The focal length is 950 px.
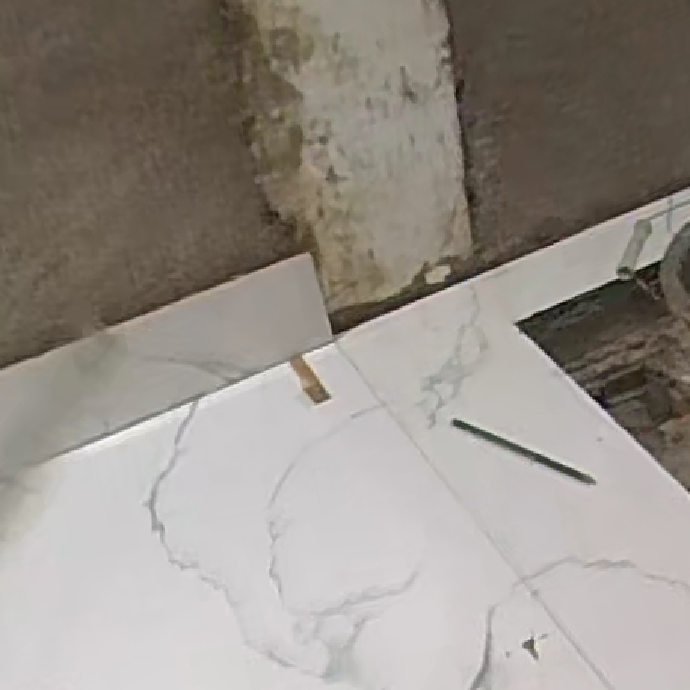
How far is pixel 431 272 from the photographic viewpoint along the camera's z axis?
3.558 ft

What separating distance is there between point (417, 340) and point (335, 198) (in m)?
0.17

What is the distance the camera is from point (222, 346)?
1044 millimetres

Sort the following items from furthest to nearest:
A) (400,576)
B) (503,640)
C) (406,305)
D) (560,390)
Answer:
(406,305)
(560,390)
(400,576)
(503,640)

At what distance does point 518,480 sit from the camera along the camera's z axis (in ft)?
2.80

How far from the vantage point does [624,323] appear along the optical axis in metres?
1.09

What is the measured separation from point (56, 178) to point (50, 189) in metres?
0.01

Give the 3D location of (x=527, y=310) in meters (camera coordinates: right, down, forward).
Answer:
(0.202, -0.037, 1.054)

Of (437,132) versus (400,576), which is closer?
(400,576)

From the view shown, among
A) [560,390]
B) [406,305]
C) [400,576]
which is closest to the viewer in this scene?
[400,576]

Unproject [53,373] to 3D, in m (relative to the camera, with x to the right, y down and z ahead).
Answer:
(-0.282, 0.035, 1.012)

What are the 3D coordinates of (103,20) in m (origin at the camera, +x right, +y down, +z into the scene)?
(-0.186, -0.253, 0.869)

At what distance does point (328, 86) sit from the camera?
0.94m

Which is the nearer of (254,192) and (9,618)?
(9,618)

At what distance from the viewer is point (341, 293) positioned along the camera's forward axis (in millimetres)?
1048

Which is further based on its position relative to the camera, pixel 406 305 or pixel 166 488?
pixel 406 305

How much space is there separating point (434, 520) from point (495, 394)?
172mm

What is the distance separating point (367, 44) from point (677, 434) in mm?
494

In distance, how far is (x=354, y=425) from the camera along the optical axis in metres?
0.95

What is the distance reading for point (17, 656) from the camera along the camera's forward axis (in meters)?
0.80

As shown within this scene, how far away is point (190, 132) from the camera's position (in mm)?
939

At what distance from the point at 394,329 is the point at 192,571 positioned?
1.166ft

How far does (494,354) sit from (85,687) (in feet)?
1.65
